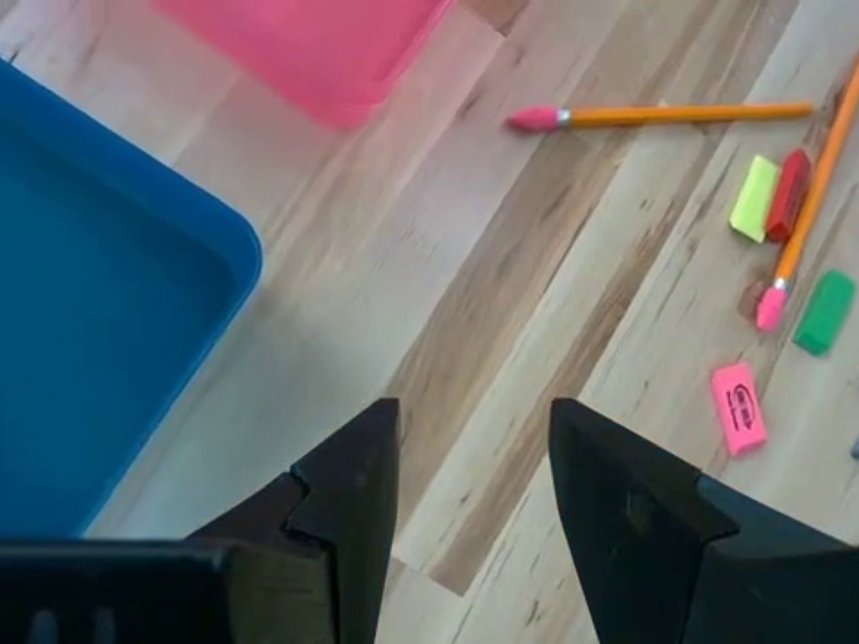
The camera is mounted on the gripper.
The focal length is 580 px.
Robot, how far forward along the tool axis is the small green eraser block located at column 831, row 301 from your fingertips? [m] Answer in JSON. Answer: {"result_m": 0.225}
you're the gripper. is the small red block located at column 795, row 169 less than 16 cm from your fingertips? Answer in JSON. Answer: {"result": false}
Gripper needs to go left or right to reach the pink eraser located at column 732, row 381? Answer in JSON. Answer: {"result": "right"}
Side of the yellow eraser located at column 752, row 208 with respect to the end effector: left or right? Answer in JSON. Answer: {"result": "right"}
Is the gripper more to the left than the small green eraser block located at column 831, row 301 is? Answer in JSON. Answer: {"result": true}
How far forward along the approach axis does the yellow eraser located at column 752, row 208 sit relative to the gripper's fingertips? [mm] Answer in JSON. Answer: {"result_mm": 233}
